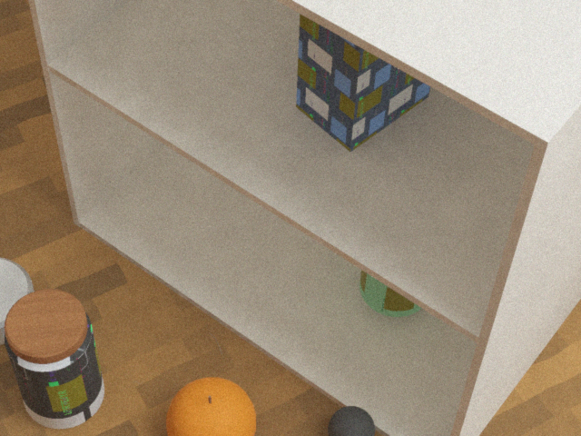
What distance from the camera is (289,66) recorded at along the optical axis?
1038mm

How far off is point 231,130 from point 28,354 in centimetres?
25.0

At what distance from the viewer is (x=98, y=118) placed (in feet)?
3.750

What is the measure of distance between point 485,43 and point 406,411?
17.98 inches

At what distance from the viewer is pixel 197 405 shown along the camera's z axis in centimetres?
102.0

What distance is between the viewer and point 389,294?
3.670 ft

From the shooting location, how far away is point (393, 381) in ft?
3.646

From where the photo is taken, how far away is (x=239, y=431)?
3.348ft

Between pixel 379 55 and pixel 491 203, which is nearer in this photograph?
pixel 379 55

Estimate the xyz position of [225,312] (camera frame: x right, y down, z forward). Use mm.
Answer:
(-63, 92, 1153)

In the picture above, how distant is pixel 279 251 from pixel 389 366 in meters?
0.169

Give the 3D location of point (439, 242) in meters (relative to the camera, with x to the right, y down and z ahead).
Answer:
(0.117, 0.019, 0.928)

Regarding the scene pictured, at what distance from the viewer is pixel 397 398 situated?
3.612 ft

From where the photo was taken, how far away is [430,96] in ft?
3.350

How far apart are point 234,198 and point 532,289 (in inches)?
16.33

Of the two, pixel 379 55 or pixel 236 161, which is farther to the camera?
pixel 236 161
